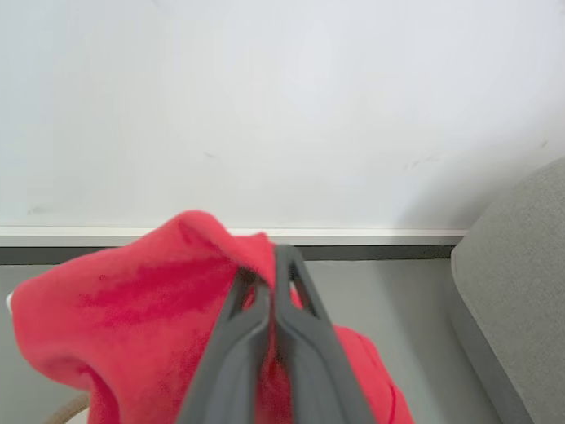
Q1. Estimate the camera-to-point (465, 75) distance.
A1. I'd estimate 49.2cm.

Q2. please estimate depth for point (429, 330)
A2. 63.7cm, roughly.

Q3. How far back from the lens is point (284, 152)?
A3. Estimated at 51.0cm.

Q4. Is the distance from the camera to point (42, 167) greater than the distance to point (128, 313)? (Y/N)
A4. Y

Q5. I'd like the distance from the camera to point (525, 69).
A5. It's about 50.7cm away.

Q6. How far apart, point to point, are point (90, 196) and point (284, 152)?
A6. Somewhere around 24.9cm.

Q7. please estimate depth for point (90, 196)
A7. Depth: 48.5cm.

